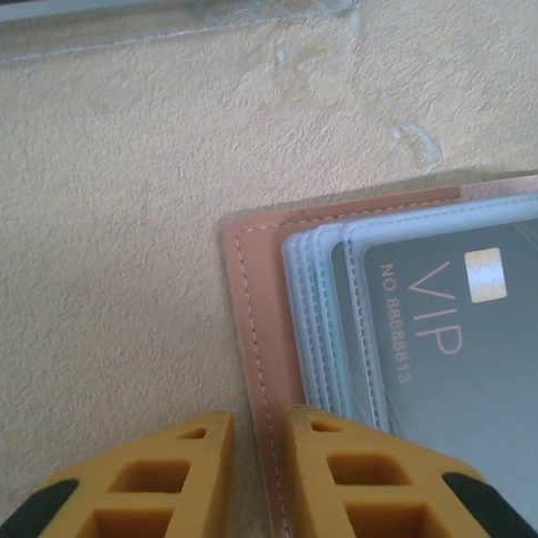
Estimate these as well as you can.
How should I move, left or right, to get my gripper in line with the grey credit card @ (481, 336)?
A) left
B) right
B
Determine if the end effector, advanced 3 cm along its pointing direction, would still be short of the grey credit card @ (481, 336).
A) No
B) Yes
A
